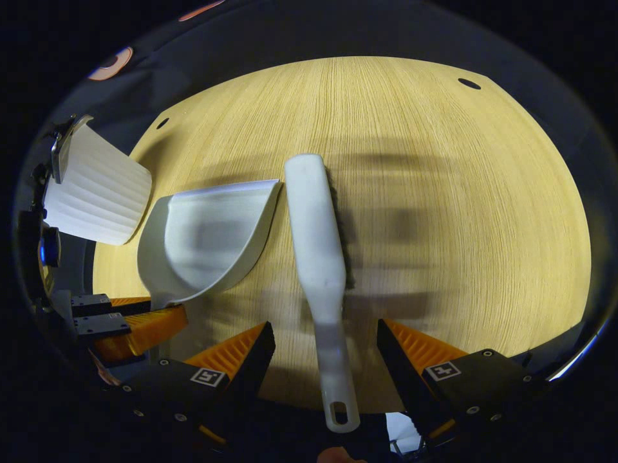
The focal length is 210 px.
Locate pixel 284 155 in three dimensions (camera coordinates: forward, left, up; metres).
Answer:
(0.225, 0.030, 0.101)

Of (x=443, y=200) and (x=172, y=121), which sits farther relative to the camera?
(x=172, y=121)

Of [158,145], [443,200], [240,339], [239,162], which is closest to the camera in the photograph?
[240,339]

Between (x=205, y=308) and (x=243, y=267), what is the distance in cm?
8.7

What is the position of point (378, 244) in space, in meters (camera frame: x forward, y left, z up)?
(0.170, -0.060, -0.013)

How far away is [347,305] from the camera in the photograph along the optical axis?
6.37 inches

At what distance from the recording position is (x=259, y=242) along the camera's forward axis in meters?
0.19

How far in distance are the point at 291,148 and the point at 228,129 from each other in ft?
0.47

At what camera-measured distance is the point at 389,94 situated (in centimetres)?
21.5

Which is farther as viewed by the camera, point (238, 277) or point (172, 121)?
point (172, 121)

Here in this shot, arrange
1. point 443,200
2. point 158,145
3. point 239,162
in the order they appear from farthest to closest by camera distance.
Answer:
1. point 158,145
2. point 239,162
3. point 443,200

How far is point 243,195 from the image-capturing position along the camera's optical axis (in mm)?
221

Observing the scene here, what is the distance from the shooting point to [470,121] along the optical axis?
17.9 centimetres

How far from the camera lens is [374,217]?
0.18m

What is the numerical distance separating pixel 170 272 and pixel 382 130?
0.32 metres

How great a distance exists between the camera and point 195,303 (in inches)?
7.92

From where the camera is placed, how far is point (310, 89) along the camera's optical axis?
25.9 cm

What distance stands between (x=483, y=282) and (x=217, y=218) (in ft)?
0.95

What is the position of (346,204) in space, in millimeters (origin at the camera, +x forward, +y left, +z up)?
(187, -34, 29)

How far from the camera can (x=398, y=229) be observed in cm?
16.9

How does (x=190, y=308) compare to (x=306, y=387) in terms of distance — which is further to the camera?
(x=190, y=308)

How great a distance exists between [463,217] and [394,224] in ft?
0.24

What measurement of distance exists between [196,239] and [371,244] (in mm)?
199
